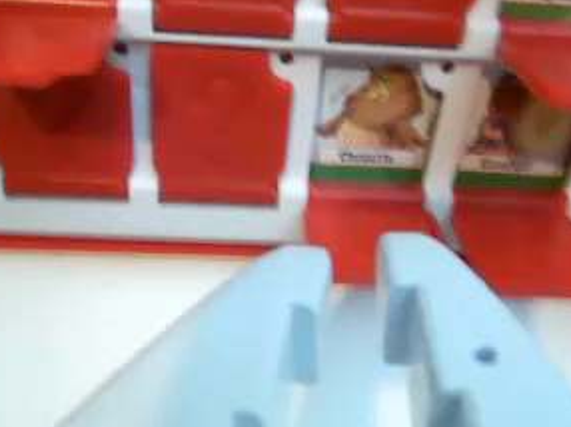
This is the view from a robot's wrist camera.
From this vantage point, how far off is the spot at pixel (212, 52), in cm? Answer in JSON.
=> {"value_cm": 12.6}
The spot at pixel (440, 130) vs the spot at pixel (292, 4): is the first one farther from the camera? Answer in JSON.
=> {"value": true}
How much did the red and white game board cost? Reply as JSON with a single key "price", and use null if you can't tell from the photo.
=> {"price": null}
Find the depth of the bared brown animal card located at (374, 114). [cm] Answer in JSON.
=> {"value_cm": 14.2}
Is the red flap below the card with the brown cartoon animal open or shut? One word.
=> Open
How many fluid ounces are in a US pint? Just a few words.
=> 16 US fluid ounces
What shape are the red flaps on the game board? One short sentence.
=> They are roughly rectangular.
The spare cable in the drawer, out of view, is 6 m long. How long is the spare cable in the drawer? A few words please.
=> 6 m long
Which is farther out, the spot at pixel (126, 206) or the spot at pixel (326, 2)? Answer in JSON.
=> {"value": "spot at pixel (126, 206)"}
